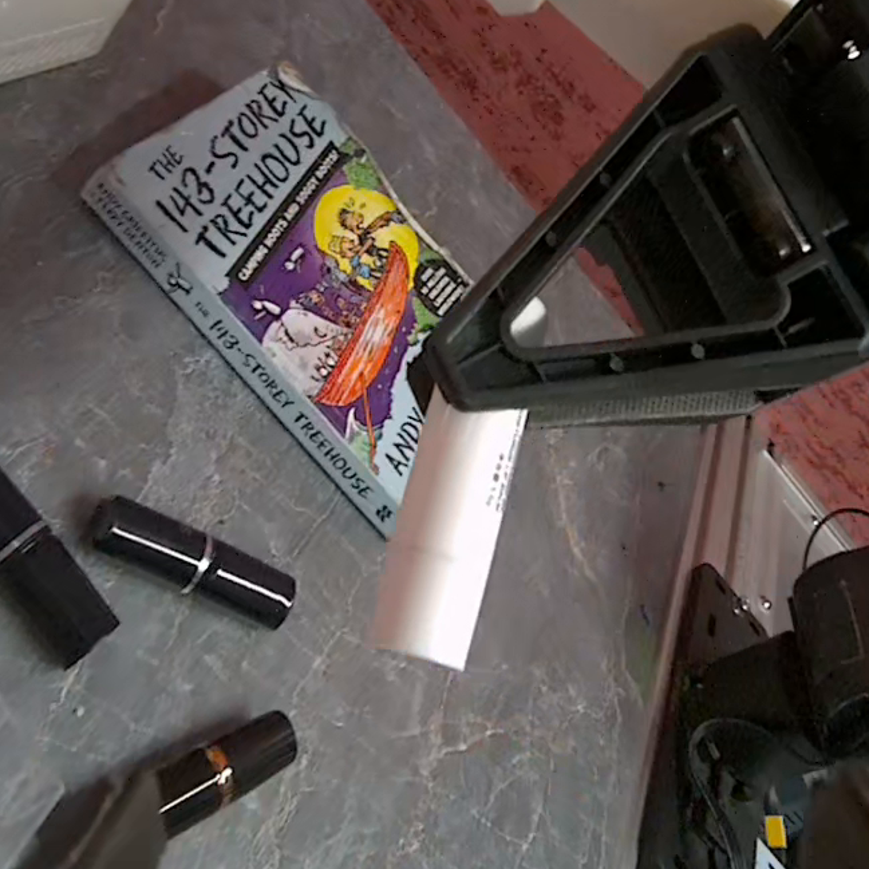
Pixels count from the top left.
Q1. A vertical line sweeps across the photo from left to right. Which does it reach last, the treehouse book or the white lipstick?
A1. the white lipstick

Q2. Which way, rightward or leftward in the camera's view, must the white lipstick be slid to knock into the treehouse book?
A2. leftward

